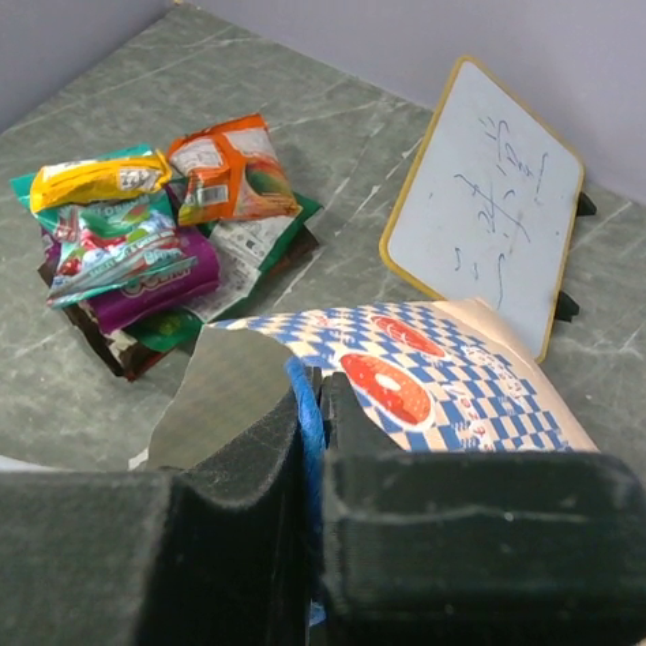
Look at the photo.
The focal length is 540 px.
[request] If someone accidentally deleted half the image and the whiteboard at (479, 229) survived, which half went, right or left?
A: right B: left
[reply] B
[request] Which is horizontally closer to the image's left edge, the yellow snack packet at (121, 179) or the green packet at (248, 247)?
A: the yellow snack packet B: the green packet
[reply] A
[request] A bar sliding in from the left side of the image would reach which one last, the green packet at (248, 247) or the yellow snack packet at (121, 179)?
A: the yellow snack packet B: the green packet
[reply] B
